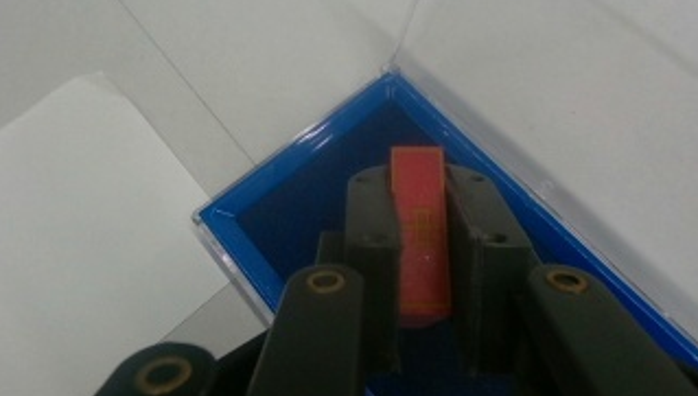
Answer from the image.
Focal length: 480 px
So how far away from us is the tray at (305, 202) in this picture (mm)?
152

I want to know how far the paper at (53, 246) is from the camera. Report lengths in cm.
17.0

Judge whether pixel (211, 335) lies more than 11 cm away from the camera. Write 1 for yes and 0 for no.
1

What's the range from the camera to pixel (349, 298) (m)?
0.068

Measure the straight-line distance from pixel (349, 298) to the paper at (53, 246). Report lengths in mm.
144

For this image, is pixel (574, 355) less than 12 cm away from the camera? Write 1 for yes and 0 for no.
1

